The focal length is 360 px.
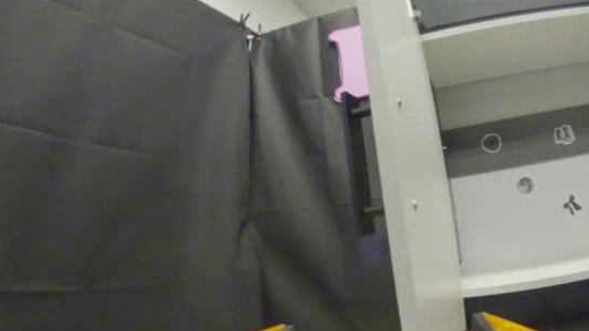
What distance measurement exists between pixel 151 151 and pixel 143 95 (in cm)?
22.3

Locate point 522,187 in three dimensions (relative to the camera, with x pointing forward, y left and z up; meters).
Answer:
(0.624, -0.477, -0.059)

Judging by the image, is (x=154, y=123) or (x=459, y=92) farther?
(x=154, y=123)

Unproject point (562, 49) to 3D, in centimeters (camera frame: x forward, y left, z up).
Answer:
(53.0, -54.1, 27.6)

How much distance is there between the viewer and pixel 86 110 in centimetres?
92.1

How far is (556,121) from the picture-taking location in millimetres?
599

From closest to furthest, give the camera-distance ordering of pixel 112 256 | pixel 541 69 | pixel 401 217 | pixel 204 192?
pixel 401 217, pixel 541 69, pixel 112 256, pixel 204 192

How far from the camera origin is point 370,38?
0.31m

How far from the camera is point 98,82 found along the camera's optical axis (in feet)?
3.19

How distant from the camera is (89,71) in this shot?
0.94 meters

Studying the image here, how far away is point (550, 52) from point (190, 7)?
1.48m

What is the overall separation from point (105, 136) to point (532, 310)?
48.59 inches

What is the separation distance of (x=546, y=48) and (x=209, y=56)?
1.32 m

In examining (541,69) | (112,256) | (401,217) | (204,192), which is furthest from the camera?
(204,192)

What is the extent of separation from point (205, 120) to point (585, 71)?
1.26 metres

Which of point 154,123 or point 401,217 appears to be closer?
point 401,217

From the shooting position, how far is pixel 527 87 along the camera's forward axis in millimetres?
645

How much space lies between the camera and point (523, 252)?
0.61m

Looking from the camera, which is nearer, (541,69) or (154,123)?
(541,69)

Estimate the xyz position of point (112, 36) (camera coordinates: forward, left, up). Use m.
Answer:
(1.034, 0.671, 0.482)

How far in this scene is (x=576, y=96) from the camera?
58.3cm

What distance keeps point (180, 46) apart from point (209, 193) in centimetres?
68.9

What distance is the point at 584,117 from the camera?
0.56 metres
